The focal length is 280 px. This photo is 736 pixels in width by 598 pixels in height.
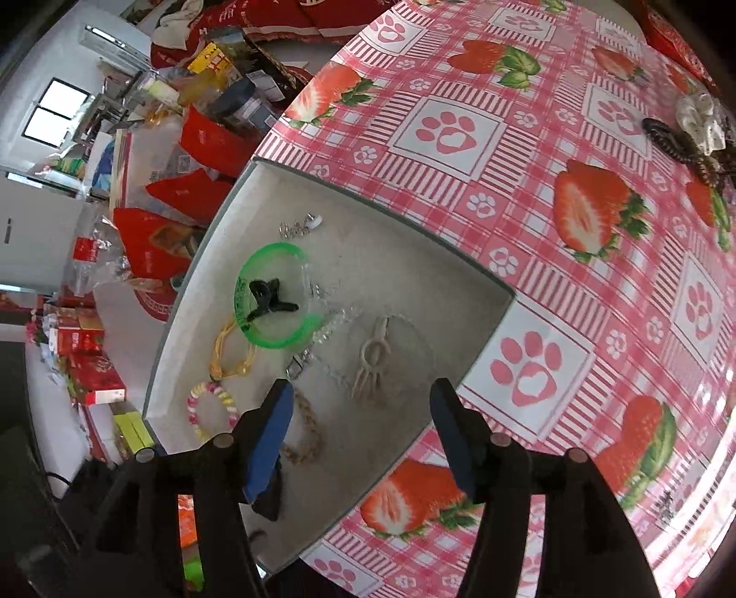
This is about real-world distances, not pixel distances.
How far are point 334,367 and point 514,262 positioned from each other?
0.447ft

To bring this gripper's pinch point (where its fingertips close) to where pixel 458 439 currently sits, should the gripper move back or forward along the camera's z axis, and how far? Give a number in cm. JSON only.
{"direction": "back", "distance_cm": 5.0}

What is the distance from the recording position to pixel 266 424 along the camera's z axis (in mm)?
87

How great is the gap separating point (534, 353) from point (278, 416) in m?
0.147

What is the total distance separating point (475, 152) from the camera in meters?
0.169

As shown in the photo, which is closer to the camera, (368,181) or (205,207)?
(368,181)

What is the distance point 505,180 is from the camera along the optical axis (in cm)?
16.1

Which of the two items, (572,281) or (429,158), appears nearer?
(572,281)

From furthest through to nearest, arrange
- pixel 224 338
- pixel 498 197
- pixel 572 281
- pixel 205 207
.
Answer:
pixel 205 207
pixel 224 338
pixel 498 197
pixel 572 281

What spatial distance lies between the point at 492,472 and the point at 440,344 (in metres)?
0.104

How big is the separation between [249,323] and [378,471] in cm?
14.0

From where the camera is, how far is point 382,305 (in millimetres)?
179

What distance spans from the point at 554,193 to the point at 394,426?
0.629 ft

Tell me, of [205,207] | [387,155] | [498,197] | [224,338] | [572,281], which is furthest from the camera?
[205,207]

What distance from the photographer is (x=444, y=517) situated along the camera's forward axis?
0.157 m

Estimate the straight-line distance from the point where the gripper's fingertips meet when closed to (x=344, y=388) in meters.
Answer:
0.057

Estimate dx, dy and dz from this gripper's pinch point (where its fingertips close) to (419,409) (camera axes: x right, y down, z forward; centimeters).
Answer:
(3.5, 2.2, 3.6)

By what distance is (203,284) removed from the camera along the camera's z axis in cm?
22.2

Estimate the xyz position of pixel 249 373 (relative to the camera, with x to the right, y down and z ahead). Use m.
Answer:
(-0.088, 0.047, 0.210)

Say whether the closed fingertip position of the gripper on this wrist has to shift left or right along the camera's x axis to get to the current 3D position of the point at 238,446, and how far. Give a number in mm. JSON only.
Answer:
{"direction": "left", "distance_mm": 39}

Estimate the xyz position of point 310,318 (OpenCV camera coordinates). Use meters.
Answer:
(-0.034, 0.003, 0.190)

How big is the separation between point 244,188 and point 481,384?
22.6 cm

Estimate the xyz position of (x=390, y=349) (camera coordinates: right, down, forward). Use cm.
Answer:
(1.8, 2.2, 17.5)

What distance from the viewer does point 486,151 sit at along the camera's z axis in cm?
16.6

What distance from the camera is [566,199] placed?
0.144 m

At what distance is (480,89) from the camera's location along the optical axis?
168 millimetres

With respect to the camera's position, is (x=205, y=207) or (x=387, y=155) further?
(x=205, y=207)
